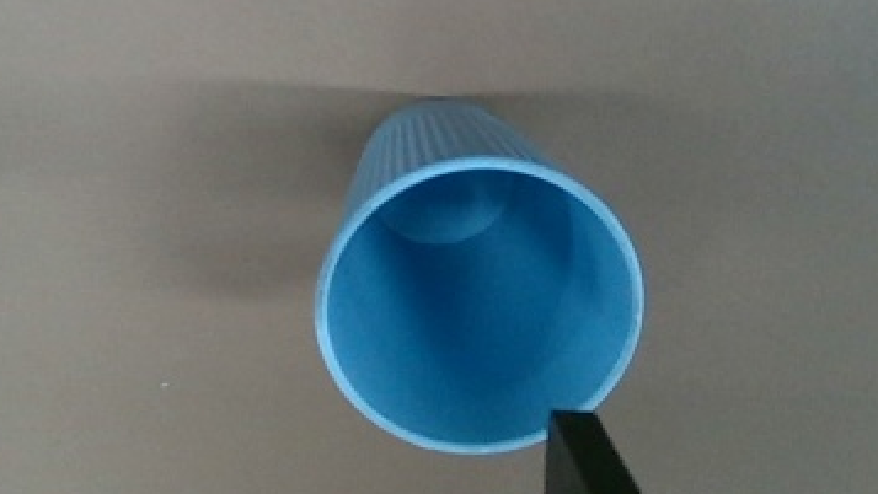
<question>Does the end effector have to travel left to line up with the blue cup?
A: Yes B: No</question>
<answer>B</answer>
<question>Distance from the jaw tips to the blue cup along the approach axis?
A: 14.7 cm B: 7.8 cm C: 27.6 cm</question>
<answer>A</answer>
